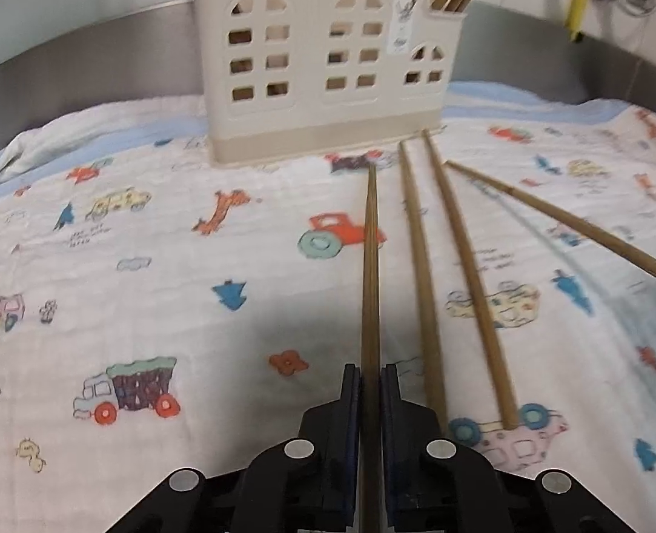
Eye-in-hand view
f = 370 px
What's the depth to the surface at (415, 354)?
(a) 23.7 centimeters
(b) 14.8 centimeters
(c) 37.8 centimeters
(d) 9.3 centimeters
b

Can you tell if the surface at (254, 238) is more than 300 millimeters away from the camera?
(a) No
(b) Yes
a

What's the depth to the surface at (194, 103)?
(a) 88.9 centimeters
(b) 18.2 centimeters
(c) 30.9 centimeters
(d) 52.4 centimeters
c

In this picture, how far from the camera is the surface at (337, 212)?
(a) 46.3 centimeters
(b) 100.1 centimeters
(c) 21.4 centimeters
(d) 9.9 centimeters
c

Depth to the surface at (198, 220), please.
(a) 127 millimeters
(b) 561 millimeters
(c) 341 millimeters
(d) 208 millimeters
d

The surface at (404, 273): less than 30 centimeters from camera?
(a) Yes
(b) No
a

